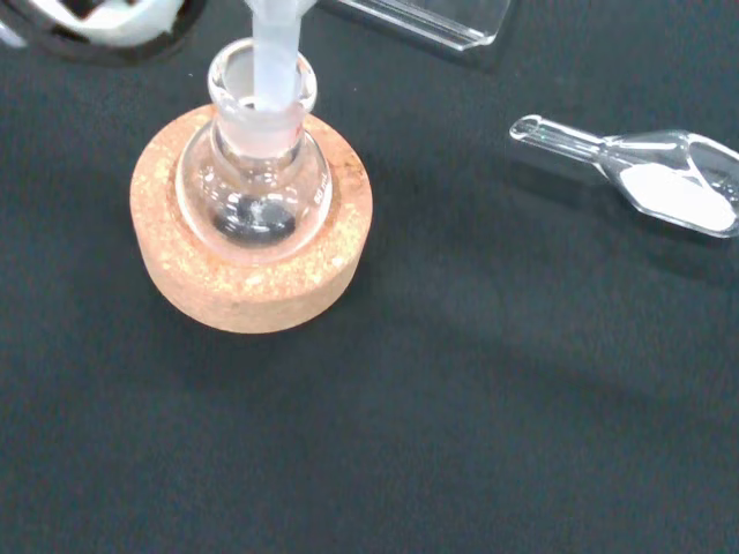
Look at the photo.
Input: Quick one: the spot at (x=136, y=341) or the spot at (x=493, y=236), which is farther out from the camera?
Output: the spot at (x=493, y=236)
Input: What's the distance to the spot at (x=475, y=309) from the camera position?
Output: around 10.3 inches
Input: quick check: the spot at (x=693, y=202) or the spot at (x=6, y=306) closer to cam?
Output: the spot at (x=6, y=306)
Input: Give me the depth of the small round-bottom flask at pixel (x=254, y=185).
Output: around 8.5 inches
Input: how far is the spot at (x=136, y=341) from the small round-bottom flask at pixel (x=254, y=185) in real life
Output: around 2.7 inches
Input: What's the depth of the spot at (x=211, y=124) in this frame?
Output: around 8.3 inches
